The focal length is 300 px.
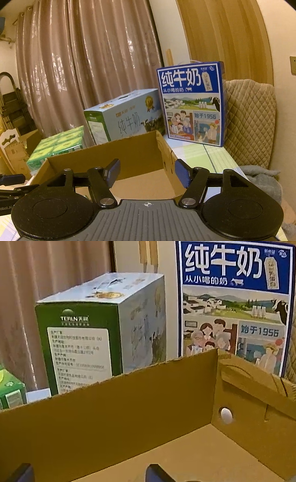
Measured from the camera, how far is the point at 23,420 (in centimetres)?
28.9

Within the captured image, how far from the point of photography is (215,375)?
0.44 meters

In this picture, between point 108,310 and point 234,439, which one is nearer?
point 108,310

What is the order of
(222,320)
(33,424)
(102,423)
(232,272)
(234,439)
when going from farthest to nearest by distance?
(222,320)
(232,272)
(234,439)
(102,423)
(33,424)

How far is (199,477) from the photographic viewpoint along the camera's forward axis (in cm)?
37.0

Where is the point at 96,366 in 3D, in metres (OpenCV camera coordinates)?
(-0.071, 0.006, 0.413)

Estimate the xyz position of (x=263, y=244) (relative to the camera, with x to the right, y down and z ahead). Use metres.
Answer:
(0.214, -0.213, 0.495)

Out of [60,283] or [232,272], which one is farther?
[60,283]

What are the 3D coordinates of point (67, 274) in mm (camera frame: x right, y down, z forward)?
(-350, -397, 1302)

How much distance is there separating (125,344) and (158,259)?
62.1 centimetres

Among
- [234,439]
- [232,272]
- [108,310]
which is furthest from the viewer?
[232,272]

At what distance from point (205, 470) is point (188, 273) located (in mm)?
355

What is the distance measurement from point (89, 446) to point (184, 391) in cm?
14.8

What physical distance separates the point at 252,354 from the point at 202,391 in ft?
0.68

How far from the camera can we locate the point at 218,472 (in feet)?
1.24

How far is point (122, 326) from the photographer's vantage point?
1.277 ft

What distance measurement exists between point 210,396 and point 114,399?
0.555 ft

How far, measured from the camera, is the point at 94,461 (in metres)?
0.36

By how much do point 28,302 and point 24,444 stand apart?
110.2 cm

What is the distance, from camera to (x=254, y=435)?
39.6 centimetres

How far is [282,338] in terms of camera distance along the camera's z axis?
0.55 m

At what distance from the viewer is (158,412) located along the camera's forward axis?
398 millimetres

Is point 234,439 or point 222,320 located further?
point 222,320
